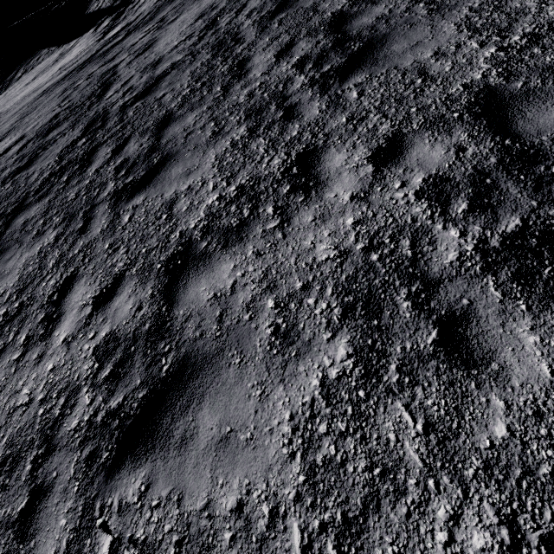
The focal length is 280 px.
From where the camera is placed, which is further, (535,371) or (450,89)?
(450,89)

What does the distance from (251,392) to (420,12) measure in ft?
21.1

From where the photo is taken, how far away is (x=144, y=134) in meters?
6.12

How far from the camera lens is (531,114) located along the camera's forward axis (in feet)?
9.41

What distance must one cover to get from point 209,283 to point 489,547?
300 centimetres

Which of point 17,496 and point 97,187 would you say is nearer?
point 17,496

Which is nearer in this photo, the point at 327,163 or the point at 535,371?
the point at 535,371

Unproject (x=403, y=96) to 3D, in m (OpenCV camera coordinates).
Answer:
(1.71, -2.43, 3.74)

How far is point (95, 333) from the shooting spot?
11.6 ft

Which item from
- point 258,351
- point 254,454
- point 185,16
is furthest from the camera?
point 185,16

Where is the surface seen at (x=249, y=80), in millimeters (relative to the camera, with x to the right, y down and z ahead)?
(-555, -4010, 5641)

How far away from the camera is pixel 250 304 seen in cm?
293

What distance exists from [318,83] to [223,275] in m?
3.77

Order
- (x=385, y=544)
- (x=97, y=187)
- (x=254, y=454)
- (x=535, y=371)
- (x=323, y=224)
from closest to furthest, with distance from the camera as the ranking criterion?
1. (x=385, y=544)
2. (x=535, y=371)
3. (x=254, y=454)
4. (x=323, y=224)
5. (x=97, y=187)

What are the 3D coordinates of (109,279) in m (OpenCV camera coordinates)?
(-2.43, 0.03, 4.01)

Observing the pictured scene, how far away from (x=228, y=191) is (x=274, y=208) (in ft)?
3.04

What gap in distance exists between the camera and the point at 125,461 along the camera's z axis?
8.34 ft

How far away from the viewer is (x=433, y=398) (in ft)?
6.43

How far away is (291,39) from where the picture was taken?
589 cm

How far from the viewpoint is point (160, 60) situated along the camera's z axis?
8.54m

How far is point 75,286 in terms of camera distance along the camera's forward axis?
4.21 m

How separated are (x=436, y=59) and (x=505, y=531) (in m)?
5.15

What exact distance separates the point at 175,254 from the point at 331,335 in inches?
96.0
